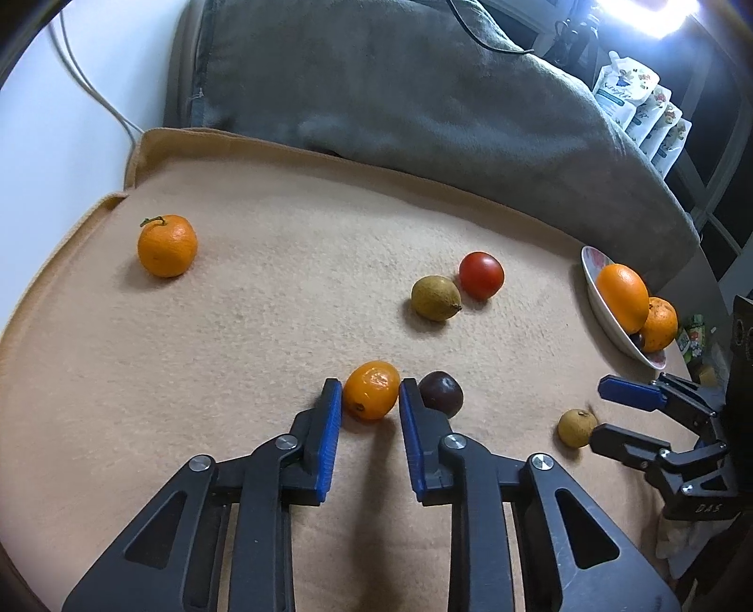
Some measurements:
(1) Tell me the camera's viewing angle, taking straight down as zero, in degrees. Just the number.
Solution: 42
